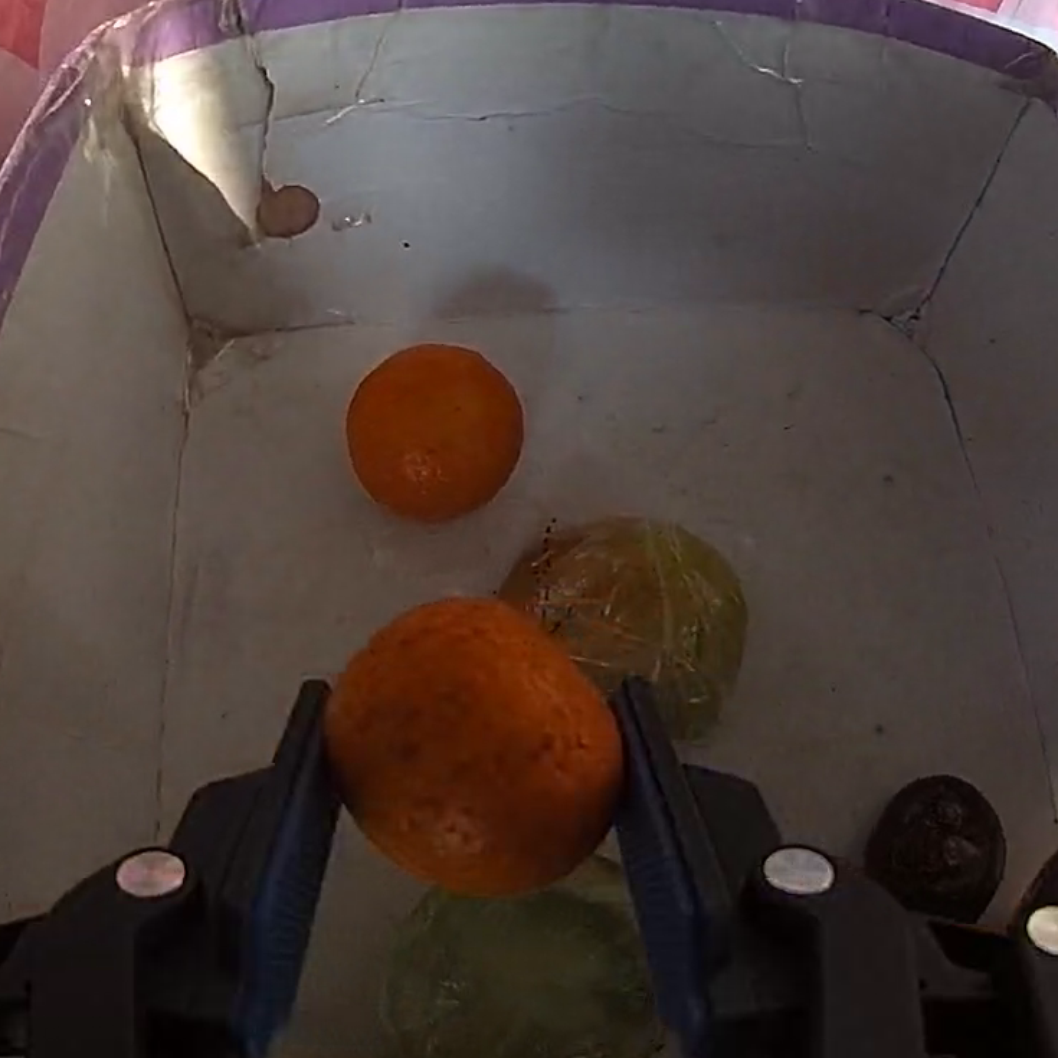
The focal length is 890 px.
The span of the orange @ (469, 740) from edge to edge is 3.7 centimeters.
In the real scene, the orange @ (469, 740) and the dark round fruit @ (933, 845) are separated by 14.6 centimeters, point to point.
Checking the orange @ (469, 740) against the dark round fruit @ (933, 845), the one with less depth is the orange.
